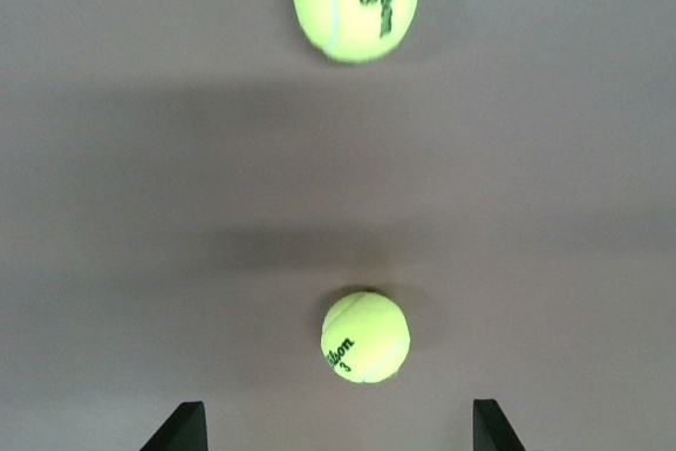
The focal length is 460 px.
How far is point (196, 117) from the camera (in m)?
0.303
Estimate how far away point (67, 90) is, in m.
0.294
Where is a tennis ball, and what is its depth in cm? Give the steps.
Position in the image: (355, 6)
Edges: (296, 11), (414, 11)
Size in pixels = 414 − 296 = 118 px
Actual size ≈ 6.2 cm
Distance from the camera = focal length × actual size ÷ size in pixels = 460 × 6.2 ÷ 118 = 24.2 cm
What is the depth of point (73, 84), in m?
0.293
